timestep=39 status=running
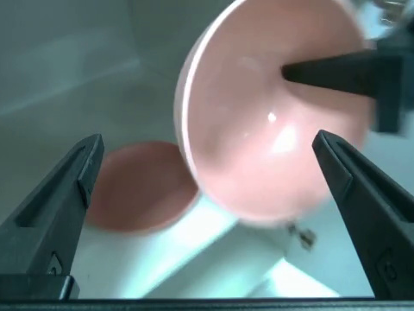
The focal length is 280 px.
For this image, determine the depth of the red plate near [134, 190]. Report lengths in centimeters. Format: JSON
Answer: {"answer_cm": 38.0}
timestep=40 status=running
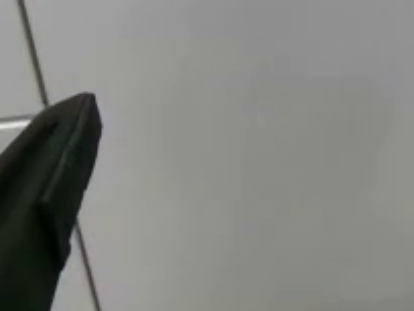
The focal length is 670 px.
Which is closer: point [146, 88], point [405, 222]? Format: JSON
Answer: {"answer": "point [146, 88]"}
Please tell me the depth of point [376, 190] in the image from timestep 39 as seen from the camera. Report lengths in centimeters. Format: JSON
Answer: {"answer_cm": 9.6}
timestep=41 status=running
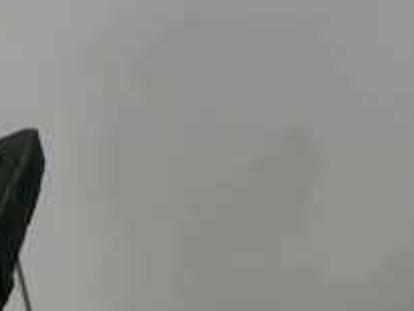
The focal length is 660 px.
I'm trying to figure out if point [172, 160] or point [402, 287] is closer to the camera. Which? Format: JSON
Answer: {"answer": "point [172, 160]"}
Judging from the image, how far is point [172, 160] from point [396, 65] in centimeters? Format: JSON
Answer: {"answer_cm": 12.2}
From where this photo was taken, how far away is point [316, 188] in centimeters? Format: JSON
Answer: {"answer_cm": 36.7}
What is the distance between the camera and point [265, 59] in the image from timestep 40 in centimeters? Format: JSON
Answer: {"answer_cm": 31.7}
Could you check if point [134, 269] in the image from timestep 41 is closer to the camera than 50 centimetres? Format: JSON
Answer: {"answer": true}
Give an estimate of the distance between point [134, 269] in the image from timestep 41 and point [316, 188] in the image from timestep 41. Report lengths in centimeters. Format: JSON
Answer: {"answer_cm": 11.2}
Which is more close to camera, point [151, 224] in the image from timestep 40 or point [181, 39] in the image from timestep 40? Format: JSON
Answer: {"answer": "point [181, 39] in the image from timestep 40"}
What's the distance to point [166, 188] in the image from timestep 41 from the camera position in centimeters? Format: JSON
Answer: {"answer_cm": 34.8}
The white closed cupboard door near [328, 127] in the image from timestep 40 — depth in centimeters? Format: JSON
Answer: {"answer_cm": 34.6}
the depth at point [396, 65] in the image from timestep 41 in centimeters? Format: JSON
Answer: {"answer_cm": 33.1}
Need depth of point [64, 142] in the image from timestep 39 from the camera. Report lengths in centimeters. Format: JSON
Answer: {"answer_cm": 48.3}
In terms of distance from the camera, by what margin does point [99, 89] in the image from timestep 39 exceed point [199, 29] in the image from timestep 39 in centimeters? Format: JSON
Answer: {"answer_cm": 11.0}
